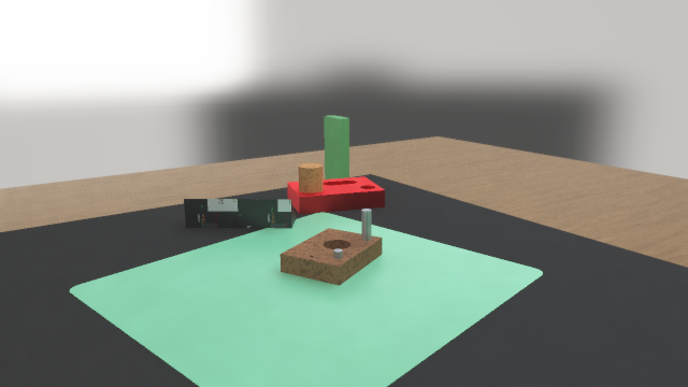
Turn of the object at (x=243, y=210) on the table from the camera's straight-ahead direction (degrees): 88
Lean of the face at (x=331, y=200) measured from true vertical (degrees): 1
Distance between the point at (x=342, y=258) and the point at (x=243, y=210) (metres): 0.210
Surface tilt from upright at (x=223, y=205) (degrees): 0
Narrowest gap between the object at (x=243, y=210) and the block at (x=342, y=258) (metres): 0.079
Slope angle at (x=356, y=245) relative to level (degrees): 1
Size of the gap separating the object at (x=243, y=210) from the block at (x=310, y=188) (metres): 0.017
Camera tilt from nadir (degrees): 75
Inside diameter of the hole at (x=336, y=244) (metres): 0.031
